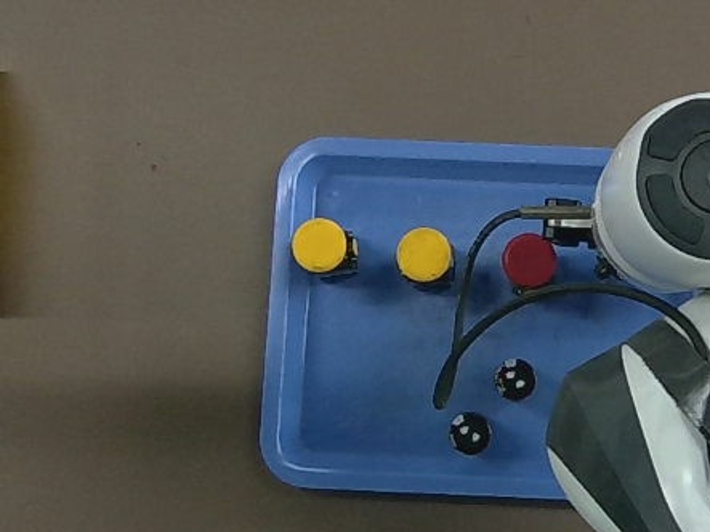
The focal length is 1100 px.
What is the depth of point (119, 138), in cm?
87.4
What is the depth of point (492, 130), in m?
0.871
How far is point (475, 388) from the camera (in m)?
0.845
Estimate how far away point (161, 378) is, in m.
0.848
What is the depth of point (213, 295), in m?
0.853
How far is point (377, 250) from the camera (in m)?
0.852
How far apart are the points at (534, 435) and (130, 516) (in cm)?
31.5
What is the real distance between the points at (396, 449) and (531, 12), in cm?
36.2
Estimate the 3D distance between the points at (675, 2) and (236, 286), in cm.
41.5
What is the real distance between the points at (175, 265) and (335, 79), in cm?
19.3
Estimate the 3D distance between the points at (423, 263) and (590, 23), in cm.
25.0
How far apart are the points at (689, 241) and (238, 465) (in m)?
0.513
